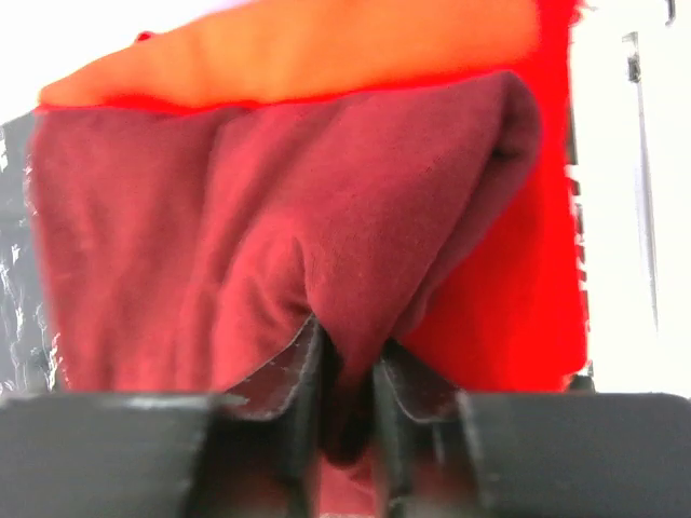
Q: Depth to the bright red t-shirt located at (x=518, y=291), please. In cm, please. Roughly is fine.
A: 14
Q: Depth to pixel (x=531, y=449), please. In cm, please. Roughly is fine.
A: 3
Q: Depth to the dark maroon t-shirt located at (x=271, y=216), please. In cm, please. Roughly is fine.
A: 14
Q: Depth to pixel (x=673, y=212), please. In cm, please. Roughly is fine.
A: 18
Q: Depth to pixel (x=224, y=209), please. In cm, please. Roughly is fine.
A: 17
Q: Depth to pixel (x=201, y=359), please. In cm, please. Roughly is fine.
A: 17
